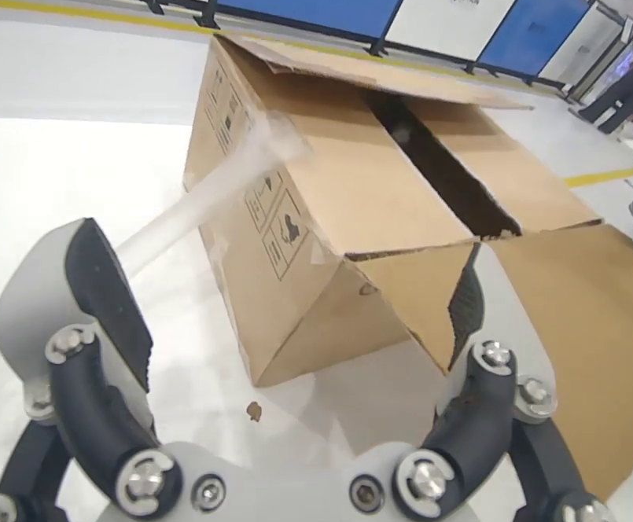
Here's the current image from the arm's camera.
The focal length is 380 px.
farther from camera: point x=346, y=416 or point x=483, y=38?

Point x=483, y=38

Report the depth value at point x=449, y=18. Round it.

~3.1 m

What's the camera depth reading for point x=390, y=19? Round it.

~2.8 m

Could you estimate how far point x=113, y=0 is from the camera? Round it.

~1.9 m

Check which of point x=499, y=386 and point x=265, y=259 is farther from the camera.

Point x=265, y=259

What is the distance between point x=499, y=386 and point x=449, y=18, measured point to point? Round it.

~3.8 m

